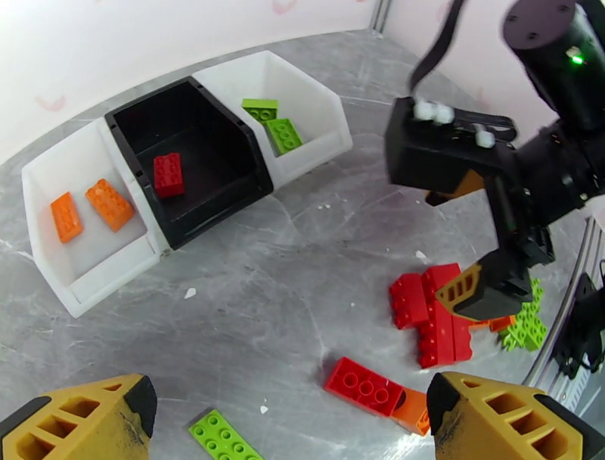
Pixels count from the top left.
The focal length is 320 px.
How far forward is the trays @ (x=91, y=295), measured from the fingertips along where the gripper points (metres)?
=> 0.133 m.
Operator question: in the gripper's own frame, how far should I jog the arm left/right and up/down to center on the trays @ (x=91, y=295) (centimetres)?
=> Left by 18.5 cm, then down by 7.1 cm.
